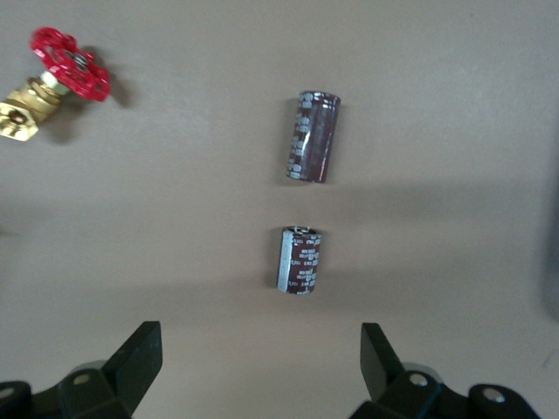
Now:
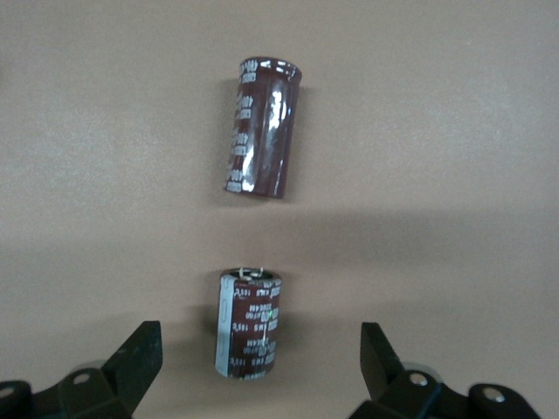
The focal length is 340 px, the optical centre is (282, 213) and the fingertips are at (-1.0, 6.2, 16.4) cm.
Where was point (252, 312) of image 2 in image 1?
[303, 254]
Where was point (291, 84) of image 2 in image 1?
[333, 108]
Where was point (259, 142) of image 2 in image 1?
[312, 148]
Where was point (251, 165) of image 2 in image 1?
[306, 162]
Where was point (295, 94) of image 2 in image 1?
[336, 115]
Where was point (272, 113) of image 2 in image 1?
[320, 128]
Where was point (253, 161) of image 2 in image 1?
[307, 160]
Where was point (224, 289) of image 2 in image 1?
[286, 239]
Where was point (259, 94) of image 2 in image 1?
[313, 116]
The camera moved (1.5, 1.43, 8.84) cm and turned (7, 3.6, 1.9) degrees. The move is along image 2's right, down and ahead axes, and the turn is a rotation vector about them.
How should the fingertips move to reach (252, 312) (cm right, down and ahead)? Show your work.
In image 1: (303, 254)
Lens distortion: small
Corrected for the turn = (303, 254) rotated by (-7, -3.6, -1.9) degrees = (284, 296)
Shift in x = 284 - 252 = 32 px
Pixels from centre = 284 - 282 = 2 px
Depth = (focal length * move right - pixels from centre * move ahead) / shift = (340 * 1.5 - 2 * 8.84) / 32 = (510 - 17.68) / 32 = 492.32 / 32 = 15.4 cm
Right of the camera = (x - centre x) * depth / focal length = (252 - 282) * 15.4 / 340 = -1.4 cm
Down from the camera = (y - centre y) * depth / focal length = (312 - 213) * 15.4 / 340 = 4.5 cm
From the fingertips = (right, down, depth) - fingertips = (-1.4, 4.5, 15.4) - (-1.0, 6.2, 16.4) = (-0.4, -1.7, -1.0) cm
If I closed now, would that point be between the fingertips? maybe
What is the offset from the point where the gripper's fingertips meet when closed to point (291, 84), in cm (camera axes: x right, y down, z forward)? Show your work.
In image 1: (333, 108)
Lens distortion: small
Corrected for the turn = (333, 108) rotated by (-7, -3.6, -1.9) degrees = (307, 151)
Shift in y = 151 - 84 = 67 px
Pixels from centre = 151 - 213 = -62 px
Depth = (focal length * move down - pixels from centre * move ahead) / shift = (340 * 1.43 - (-62) * 8.84) / 67 = (486.2 - (-548.08)) / 67 = 1034.28 / 67 = 15.4 cm
Right of the camera = (x - centre x) * depth / focal length = (291 - 282) * 15.4 / 340 = 0.4 cm
Down from the camera = (y - centre y) * depth / focal length = (84 - 213) * 15.4 / 340 = -5.8 cm
From the fingertips = (right, down, depth) - fingertips = (0.4, -5.8, 15.4) - (-1.0, 6.2, 16.4) = (1.4, -12.0, -1.0) cm
If I closed now, would that point be between the fingertips? no
